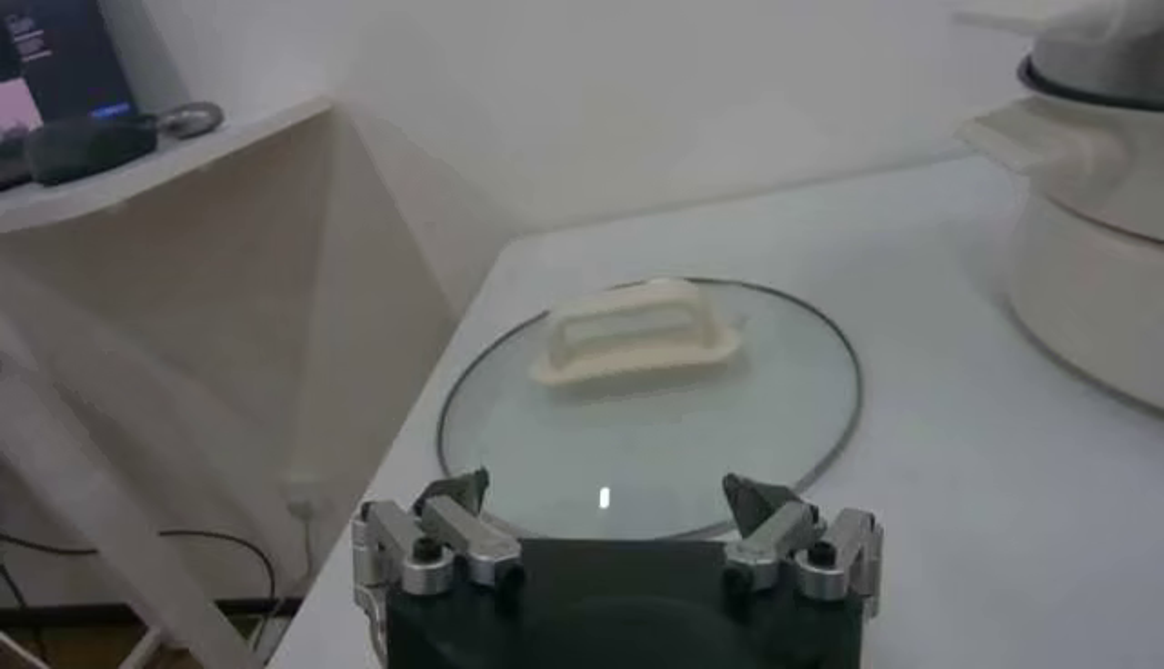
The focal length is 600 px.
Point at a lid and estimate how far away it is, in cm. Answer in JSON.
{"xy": [608, 453], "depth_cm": 35.7}
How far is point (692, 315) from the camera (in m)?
0.38
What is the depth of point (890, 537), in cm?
26.7
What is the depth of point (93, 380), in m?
0.99
